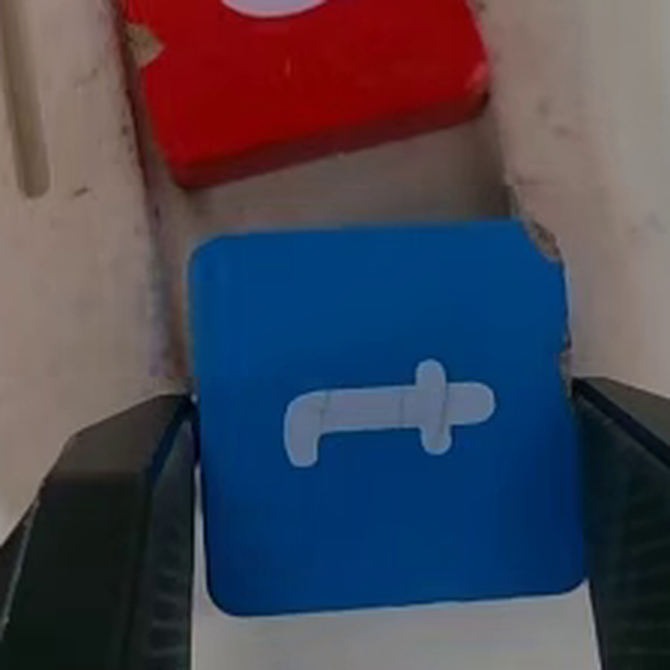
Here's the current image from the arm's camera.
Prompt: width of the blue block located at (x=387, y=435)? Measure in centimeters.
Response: 2.9 centimeters

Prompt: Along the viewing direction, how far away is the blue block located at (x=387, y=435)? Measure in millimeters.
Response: 94 millimeters

